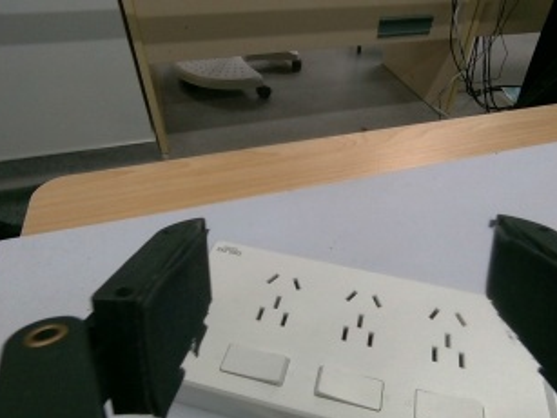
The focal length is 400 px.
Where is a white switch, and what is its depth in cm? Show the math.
Location: (254, 364)
Endpoints: (225, 355), (285, 372)
Size in pixels = sqrt((285 - 225)^2 + (372 - 355)^2) = 62 px
True size: about 2.9 cm
Distance from the camera = focal length * true size / size in pixels = 400 * 2.9 / 62 = 18.7 cm
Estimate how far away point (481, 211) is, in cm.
30.4
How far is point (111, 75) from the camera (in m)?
1.131
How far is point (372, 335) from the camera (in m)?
0.195
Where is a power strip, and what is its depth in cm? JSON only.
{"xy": [347, 351], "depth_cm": 18.8}
